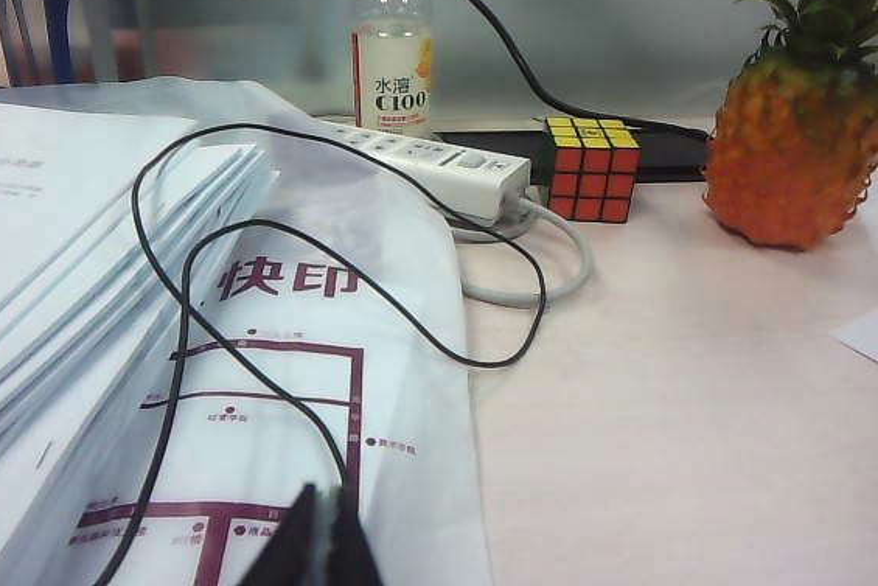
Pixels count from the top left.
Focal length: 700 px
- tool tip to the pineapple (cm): 43.3
